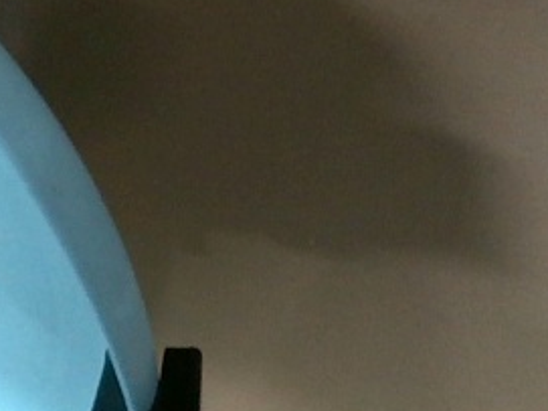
Can you tell how far pixel (464,256) is from the camera?
18.5 cm.
How far away does pixel (65,389) sit from the point where this was shot?
18.7 cm.
how far between pixel (65,389) and pixel (280,102)
8.4 cm.
Tell me the distance from the viewpoint to pixel (100,142).
21.3 cm.
From where this photo was taken, how far away is pixel (79,306)?
17.4 cm.
how far away is pixel (280,102) from the camera in this shot
18.2 cm.
